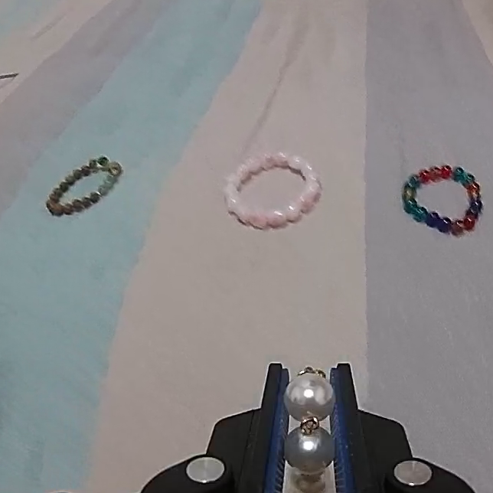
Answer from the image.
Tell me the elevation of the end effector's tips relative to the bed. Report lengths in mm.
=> 112 millimetres.
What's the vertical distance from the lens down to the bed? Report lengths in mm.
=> 235 millimetres.
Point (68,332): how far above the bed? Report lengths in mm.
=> 0 millimetres.
